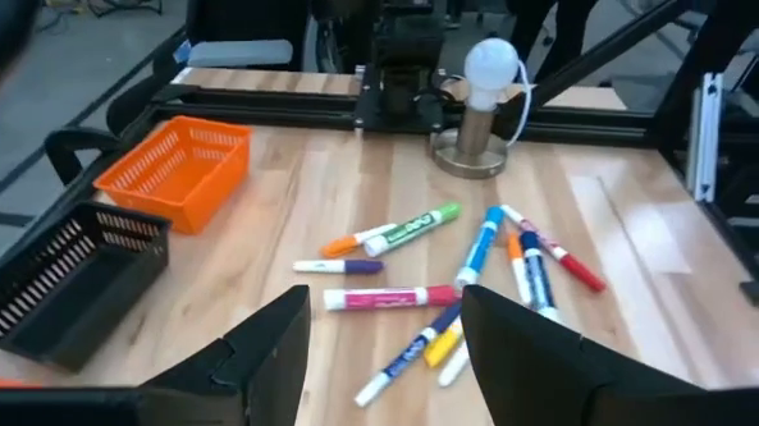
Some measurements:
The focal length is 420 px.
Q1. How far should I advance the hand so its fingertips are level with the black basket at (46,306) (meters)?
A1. About 0.238 meters.

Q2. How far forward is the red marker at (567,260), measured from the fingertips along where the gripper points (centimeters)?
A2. About 27.9 centimeters.

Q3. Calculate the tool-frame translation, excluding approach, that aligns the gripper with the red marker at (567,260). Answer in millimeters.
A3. Right: 202 millimeters; down: 108 millimeters.

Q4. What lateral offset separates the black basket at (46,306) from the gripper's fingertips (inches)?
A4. Left: 11.6 inches.

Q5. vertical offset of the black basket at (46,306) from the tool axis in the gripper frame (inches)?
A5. Down: 5.4 inches.

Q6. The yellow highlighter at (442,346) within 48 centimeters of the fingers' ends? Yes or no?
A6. Yes.

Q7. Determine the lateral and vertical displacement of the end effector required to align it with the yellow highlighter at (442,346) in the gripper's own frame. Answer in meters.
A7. Right: 0.064 meters; down: 0.149 meters.

